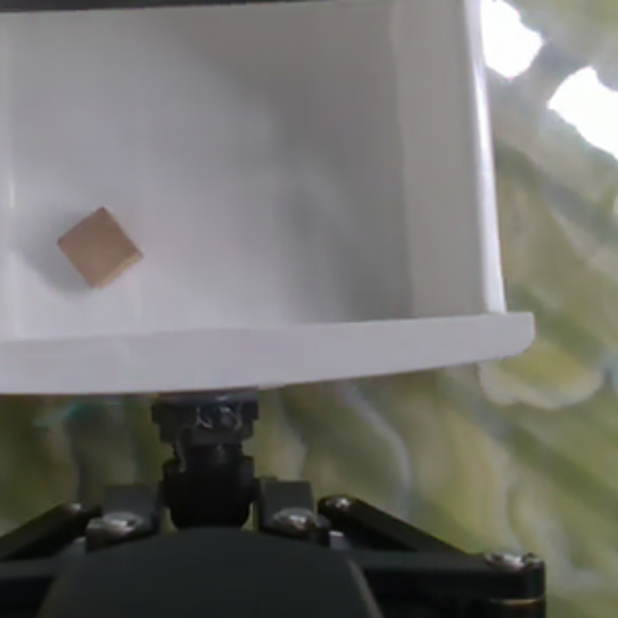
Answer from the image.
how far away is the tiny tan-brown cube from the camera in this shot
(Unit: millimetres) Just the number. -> 285
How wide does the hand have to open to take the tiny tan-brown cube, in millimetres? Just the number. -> 18
